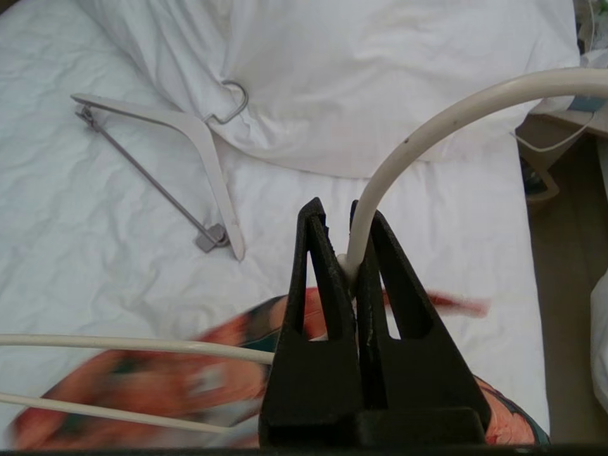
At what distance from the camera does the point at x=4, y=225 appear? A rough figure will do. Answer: 623 mm
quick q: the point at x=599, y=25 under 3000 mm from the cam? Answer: Yep
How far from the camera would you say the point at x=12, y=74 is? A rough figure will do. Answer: 777 mm
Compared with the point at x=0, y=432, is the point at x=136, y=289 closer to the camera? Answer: Nope
